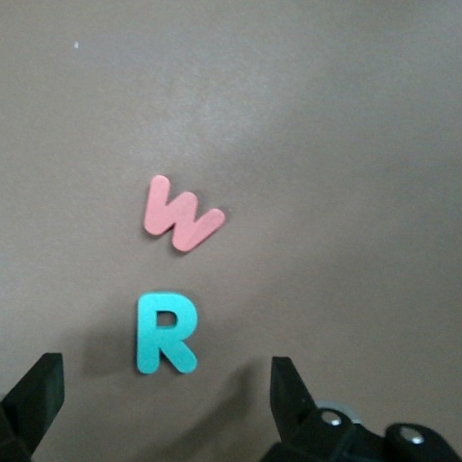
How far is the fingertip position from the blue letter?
1.9 cm

